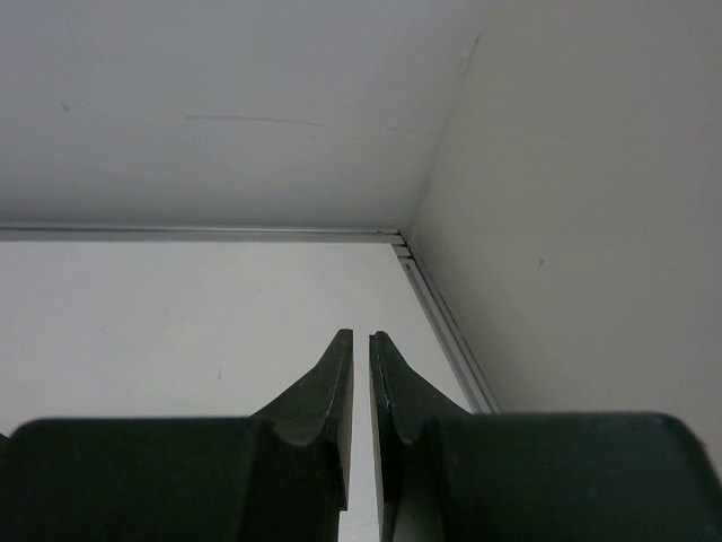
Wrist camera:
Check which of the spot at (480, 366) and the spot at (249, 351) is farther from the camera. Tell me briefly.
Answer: The spot at (480, 366).
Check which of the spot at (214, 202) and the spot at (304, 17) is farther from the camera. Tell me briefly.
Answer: The spot at (214, 202).
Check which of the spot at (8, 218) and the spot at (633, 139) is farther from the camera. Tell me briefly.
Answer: The spot at (8, 218).
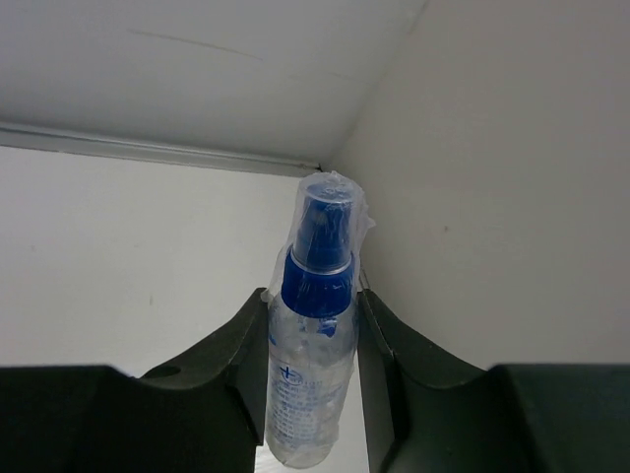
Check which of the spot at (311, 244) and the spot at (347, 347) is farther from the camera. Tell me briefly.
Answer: The spot at (347, 347).
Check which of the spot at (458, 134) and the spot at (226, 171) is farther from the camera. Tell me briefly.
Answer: The spot at (226, 171).
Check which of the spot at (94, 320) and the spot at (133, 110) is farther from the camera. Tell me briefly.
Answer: The spot at (133, 110).
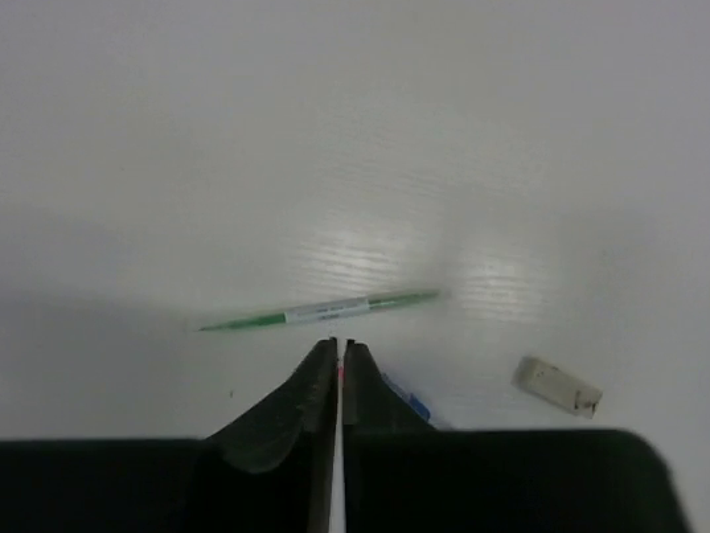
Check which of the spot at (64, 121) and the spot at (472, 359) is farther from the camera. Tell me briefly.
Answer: The spot at (472, 359).
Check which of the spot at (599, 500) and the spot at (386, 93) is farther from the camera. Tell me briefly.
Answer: The spot at (386, 93).
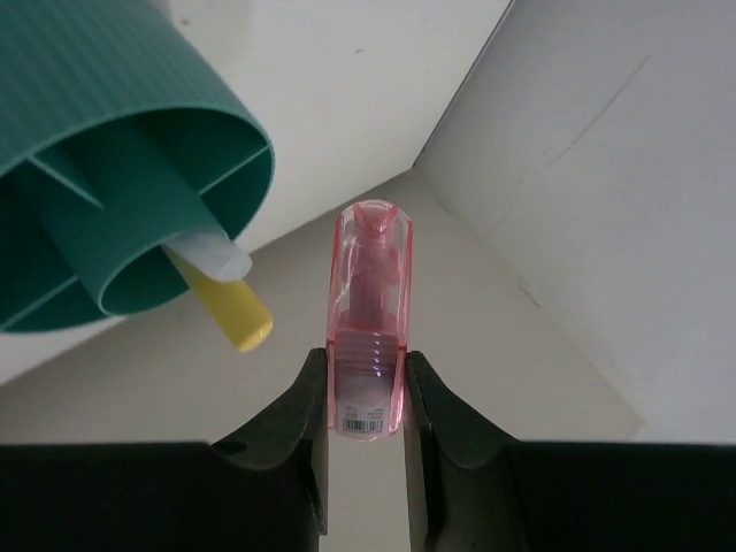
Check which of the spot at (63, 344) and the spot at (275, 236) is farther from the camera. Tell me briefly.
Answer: The spot at (275, 236).
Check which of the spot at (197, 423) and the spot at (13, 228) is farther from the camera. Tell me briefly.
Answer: The spot at (197, 423).
